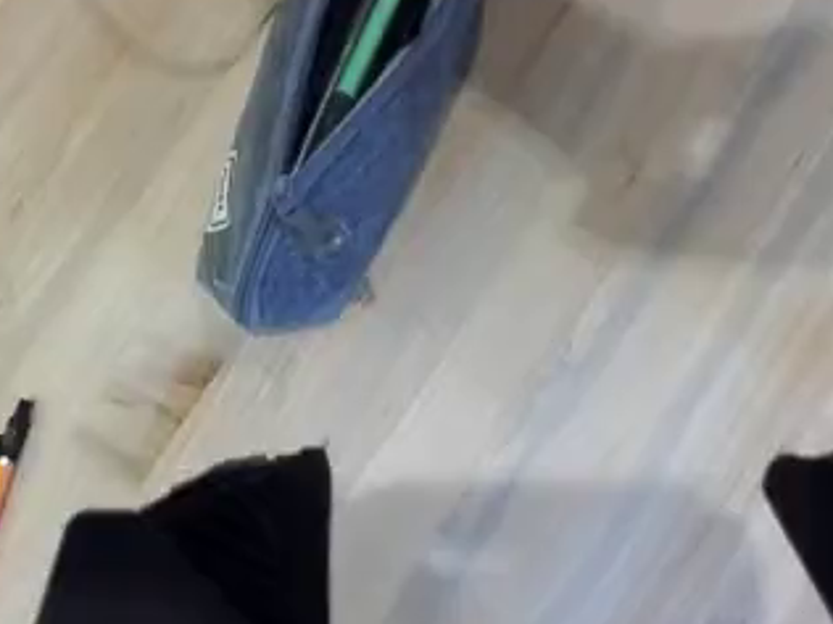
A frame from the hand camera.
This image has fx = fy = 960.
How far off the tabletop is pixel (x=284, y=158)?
~9.1 cm

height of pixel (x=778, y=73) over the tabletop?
~0.0 cm

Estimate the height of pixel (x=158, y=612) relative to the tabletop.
~37.3 cm

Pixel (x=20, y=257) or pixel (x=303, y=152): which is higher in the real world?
pixel (x=303, y=152)

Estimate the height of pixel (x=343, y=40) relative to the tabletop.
~7.1 cm

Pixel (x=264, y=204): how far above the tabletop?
~8.9 cm

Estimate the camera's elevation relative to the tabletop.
~47.0 cm

